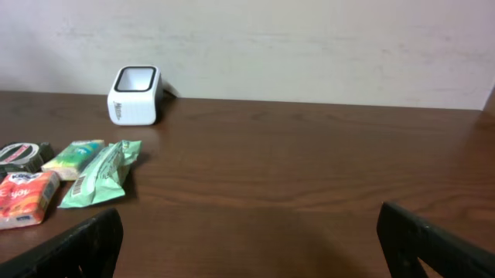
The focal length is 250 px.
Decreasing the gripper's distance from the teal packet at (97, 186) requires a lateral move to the left.
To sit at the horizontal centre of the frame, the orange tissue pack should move right.
